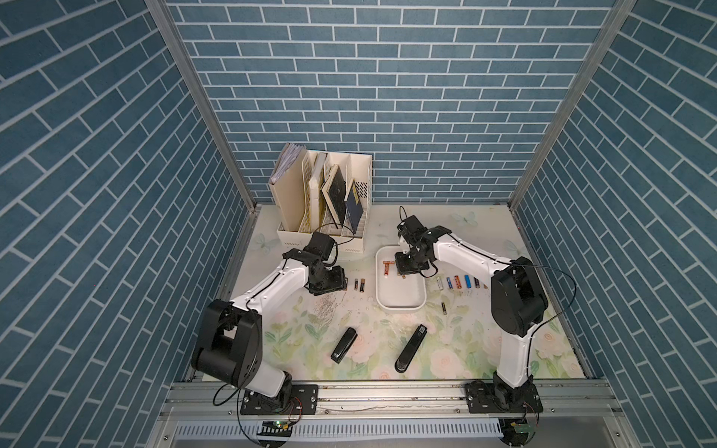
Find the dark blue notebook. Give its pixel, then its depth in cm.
(354, 212), 104.4 cm
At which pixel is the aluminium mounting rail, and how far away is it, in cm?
(352, 402), 76.2 cm
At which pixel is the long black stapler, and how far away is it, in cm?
(406, 355), 78.8 cm
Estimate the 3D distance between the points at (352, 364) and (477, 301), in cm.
46.8
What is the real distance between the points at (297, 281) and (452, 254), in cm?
35.1
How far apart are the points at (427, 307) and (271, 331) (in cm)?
51.4
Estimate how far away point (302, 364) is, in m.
0.814
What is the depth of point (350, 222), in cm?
106.0
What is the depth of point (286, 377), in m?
0.660
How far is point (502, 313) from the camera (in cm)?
52.7
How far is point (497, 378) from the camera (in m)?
0.667
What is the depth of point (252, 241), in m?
1.110
